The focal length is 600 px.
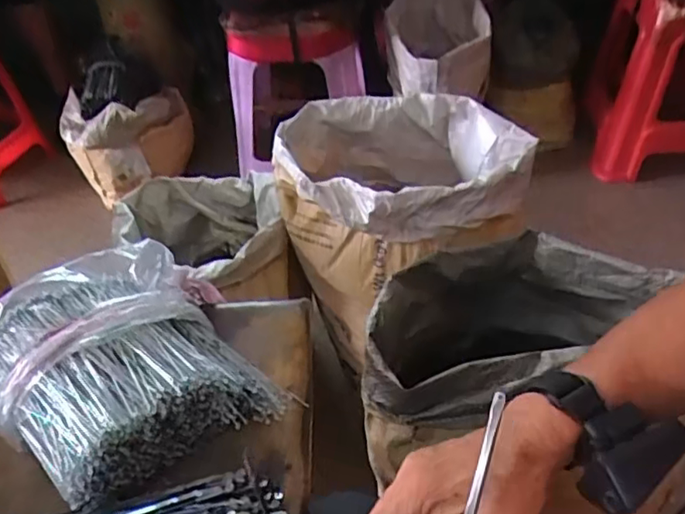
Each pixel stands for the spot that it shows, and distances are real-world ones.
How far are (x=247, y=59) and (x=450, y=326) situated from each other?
109.7cm

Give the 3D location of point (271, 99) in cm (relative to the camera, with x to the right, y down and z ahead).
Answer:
(-25.7, -57.0, 218.7)

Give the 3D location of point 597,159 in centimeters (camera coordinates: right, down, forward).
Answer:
(100.3, -38.4, 236.0)

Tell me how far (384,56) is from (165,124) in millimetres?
686

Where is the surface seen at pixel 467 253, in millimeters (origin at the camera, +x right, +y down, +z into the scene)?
(172, -5, 831)

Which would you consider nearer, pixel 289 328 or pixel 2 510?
pixel 2 510

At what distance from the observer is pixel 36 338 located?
499mm

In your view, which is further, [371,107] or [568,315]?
[371,107]

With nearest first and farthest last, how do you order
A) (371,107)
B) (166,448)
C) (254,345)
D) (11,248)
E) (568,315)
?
(166,448)
(254,345)
(568,315)
(371,107)
(11,248)

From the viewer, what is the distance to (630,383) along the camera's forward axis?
1.226 ft

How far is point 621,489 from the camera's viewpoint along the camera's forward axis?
32.6cm

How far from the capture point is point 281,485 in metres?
0.484

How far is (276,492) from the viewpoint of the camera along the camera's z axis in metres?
0.476

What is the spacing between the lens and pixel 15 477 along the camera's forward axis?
51.1 cm

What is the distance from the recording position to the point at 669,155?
2354 millimetres

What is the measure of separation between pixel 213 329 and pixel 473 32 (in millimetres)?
2104

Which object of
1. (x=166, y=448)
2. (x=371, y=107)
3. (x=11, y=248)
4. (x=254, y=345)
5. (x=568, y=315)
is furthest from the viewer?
(x=11, y=248)

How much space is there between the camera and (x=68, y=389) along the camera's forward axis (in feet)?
1.531

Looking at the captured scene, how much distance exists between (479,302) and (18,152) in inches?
63.40

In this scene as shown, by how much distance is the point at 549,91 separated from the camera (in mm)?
2590

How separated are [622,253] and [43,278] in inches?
80.16

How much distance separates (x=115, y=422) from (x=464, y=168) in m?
0.860

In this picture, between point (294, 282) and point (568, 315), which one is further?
point (294, 282)
